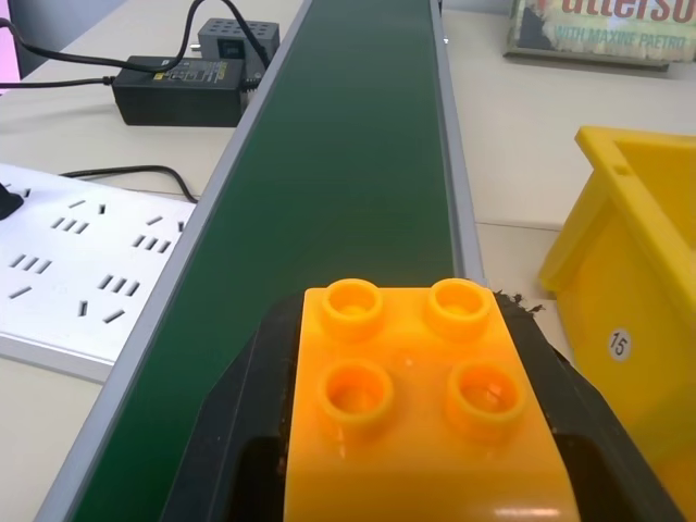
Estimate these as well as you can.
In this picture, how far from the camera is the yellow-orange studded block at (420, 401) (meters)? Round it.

Looks like 0.06 meters.

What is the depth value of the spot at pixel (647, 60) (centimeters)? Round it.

Around 41 centimeters.

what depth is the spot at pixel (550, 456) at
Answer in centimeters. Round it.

6 centimeters from the camera.

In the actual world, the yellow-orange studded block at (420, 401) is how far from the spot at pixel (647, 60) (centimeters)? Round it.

Roughly 50 centimeters.

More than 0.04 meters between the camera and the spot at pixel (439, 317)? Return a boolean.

true

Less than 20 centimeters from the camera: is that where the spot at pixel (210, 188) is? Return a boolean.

true

